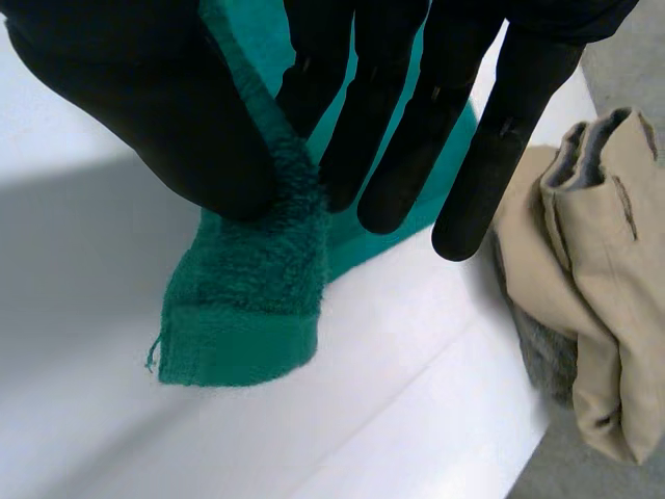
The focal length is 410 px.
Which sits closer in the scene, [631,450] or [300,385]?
[300,385]

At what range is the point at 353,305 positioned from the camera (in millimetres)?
273

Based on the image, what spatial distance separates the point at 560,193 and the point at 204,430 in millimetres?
253

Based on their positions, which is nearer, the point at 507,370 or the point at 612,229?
the point at 612,229

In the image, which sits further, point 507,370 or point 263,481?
point 507,370

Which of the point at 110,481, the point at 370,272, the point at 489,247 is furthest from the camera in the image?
the point at 489,247

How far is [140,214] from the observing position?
0.19m

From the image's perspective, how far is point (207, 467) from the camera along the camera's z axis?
0.21 meters

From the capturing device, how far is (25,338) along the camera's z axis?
6.57 inches

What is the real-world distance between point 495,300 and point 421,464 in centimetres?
14.4

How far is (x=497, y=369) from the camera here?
1.148ft

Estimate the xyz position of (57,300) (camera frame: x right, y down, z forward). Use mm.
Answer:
(-116, 23, 174)

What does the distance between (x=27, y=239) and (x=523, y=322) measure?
35.2 centimetres

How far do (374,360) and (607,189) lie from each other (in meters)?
0.18

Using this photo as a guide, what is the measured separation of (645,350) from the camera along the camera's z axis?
27.2 centimetres

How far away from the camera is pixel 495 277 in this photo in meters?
0.35

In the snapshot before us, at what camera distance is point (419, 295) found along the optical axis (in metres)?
0.31

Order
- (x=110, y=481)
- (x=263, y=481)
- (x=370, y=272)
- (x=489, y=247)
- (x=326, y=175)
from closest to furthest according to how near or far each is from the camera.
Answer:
(x=326, y=175), (x=110, y=481), (x=263, y=481), (x=370, y=272), (x=489, y=247)

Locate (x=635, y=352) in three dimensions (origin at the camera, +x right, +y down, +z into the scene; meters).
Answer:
(0.204, 0.071, 0.270)

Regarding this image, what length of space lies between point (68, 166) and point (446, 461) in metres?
0.32

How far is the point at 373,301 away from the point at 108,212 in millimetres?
172

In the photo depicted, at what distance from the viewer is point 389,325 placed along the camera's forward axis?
289 millimetres

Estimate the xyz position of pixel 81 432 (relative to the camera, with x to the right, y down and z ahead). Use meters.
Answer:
(-0.108, 0.081, 0.177)
